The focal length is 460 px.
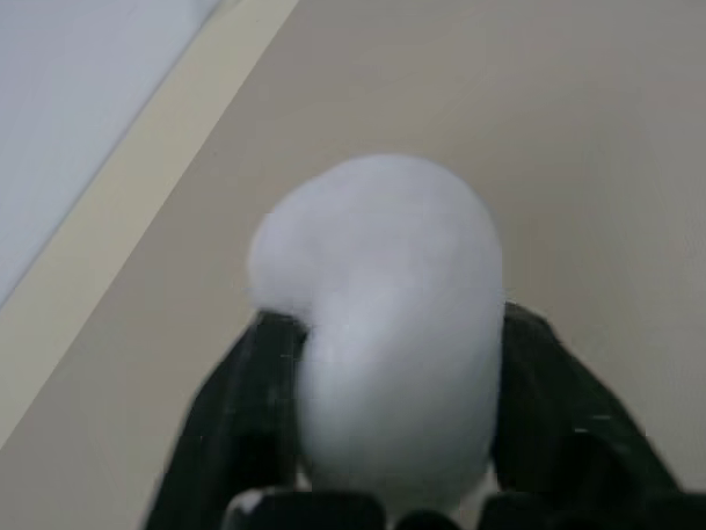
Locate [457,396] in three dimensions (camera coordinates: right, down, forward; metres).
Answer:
(0.015, 0.018, 0.064)

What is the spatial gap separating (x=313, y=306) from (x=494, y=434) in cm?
3.4

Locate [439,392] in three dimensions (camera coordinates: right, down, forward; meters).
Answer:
(0.012, 0.018, 0.063)

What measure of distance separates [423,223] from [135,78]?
402 millimetres

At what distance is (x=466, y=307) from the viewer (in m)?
0.066

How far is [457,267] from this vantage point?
6.7cm

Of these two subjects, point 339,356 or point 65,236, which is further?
point 65,236

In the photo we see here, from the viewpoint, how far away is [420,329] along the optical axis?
6.3 cm

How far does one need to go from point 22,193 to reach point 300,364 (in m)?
0.381

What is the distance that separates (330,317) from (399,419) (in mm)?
17

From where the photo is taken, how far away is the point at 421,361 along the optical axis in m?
0.062

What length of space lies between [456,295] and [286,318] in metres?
0.027

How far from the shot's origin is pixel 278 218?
8.0 cm

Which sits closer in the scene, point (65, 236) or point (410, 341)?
point (410, 341)

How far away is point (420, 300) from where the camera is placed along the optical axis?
0.064 m

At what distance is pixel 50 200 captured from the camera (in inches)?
14.24

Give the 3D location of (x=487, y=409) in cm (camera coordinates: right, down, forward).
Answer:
(2.0, 2.1, 6.7)

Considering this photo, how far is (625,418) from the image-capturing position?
0.064m

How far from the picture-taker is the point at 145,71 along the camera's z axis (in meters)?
0.390

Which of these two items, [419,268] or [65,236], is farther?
[65,236]
